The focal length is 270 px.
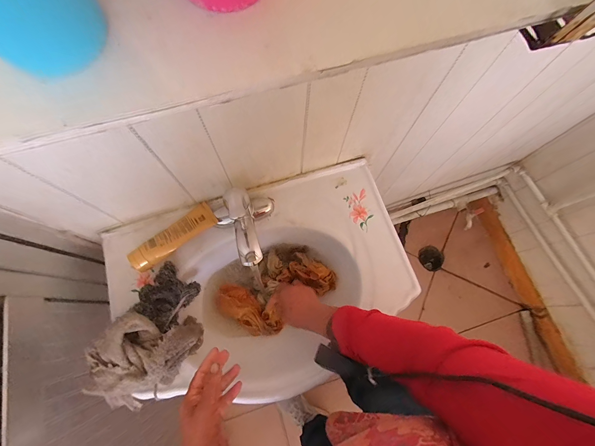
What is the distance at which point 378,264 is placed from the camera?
57.4 cm

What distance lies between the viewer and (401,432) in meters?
0.252

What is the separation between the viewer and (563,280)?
3.446 feet

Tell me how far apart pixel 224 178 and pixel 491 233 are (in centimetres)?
136.1

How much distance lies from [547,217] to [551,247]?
131mm

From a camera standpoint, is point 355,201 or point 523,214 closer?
point 355,201

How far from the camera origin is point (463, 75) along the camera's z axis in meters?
0.500

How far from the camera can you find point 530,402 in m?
0.190

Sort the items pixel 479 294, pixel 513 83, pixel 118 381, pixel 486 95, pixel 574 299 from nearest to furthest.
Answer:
1. pixel 118 381
2. pixel 513 83
3. pixel 486 95
4. pixel 574 299
5. pixel 479 294

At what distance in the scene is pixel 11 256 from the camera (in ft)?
1.385

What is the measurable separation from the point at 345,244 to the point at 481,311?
1.125 meters

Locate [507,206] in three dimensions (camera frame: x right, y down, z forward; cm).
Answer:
(94.5, -7.6, 122.5)

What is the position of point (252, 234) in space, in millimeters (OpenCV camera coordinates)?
(-88, 22, 530)

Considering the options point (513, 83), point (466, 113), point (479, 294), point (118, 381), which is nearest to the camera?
point (118, 381)

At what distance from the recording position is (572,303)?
41.17 inches

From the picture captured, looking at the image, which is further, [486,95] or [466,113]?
[466,113]

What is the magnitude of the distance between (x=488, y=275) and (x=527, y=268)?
0.183 metres

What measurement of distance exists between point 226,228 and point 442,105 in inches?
20.73

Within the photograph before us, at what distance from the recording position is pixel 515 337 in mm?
1243

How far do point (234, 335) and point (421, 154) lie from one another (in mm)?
792

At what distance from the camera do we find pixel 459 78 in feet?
1.670

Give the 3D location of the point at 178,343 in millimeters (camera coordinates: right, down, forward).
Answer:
(-216, 221, 496)

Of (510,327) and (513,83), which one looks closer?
(513,83)
